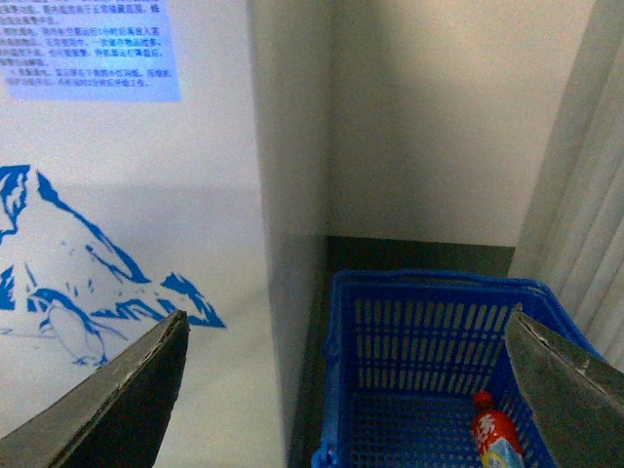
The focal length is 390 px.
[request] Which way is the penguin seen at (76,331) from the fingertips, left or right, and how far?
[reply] 21.0 centimetres to the left.
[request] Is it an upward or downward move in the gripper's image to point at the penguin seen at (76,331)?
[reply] Down.
